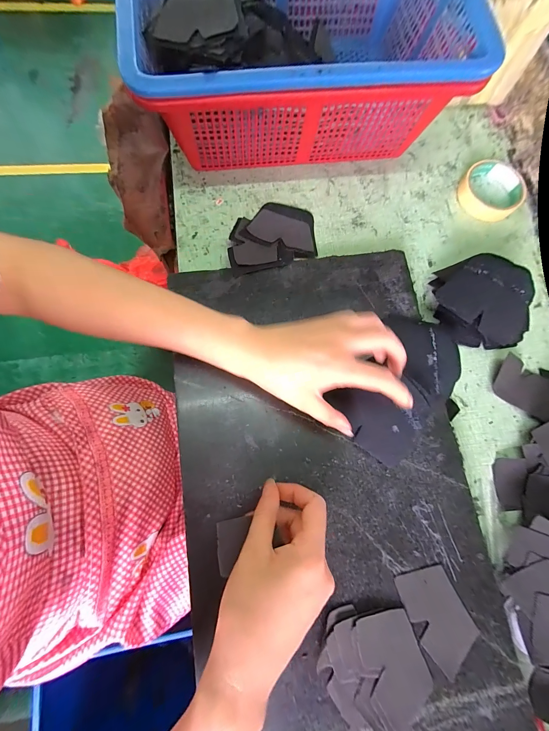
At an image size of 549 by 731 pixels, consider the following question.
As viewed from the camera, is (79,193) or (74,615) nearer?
(74,615)

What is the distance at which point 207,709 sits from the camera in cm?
16.5

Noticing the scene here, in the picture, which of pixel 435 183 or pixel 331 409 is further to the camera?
pixel 435 183

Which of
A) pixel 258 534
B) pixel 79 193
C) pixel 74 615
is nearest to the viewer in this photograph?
pixel 258 534

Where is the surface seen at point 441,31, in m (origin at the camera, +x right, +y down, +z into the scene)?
(0.210, -0.420, 0.359)

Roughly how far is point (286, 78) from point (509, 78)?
392mm

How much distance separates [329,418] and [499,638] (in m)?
0.27

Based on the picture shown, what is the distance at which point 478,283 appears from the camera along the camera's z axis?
0.34 meters

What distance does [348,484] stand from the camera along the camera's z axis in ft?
0.98

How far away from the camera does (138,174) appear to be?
1.387ft

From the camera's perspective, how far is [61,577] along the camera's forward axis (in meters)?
0.28

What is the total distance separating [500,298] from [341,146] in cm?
28.6

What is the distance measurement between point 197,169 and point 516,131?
0.50 meters

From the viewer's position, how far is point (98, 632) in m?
0.32

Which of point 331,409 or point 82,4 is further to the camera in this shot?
point 82,4

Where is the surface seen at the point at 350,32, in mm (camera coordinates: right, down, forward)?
(121, -529, 453)

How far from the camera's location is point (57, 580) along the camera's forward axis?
272 millimetres

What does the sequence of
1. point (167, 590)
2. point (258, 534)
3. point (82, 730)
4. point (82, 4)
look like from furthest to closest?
point (82, 4) → point (82, 730) → point (167, 590) → point (258, 534)

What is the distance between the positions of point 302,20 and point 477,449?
664 mm

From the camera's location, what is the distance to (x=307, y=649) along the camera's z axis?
0.26 meters

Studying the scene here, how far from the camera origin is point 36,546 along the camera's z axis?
0.731 feet

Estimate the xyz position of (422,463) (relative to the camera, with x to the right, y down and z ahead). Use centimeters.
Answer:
(15.9, 10.6, 30.8)

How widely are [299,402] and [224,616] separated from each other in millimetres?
161
